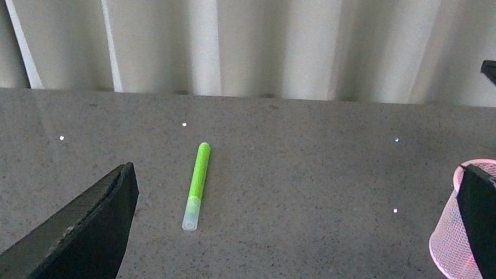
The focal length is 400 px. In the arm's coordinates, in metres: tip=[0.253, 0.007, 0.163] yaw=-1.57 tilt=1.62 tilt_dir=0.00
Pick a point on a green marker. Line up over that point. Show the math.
Green marker: pixel (190, 221)
Spot straight below the gripper: below the picture
Offset right in the picture ≈ -0.073 m
Offset up in the picture ≈ 0.242 m
Picture right, in the arm's axes = (cos(yaw), sin(yaw)) = (cos(-1.57), sin(-1.57)) = (0.001, -1.000)
Picture up, in the arm's axes = (-sin(yaw), cos(yaw)) = (1.000, 0.001)
Move = offset right × picture right + offset up × picture up = -0.073 × (0.001, -1.000) + 0.242 × (1.000, 0.001) = (0.242, 0.073) m
Goal = tip + move = (0.253, 0.007) + (0.242, 0.073) = (0.495, 0.080) m
Distance to move = √(0.242² + 0.073²) = 0.253 m
Lined up to begin with (within 0.02 m)? 0.253 ≥ 0.02, so no
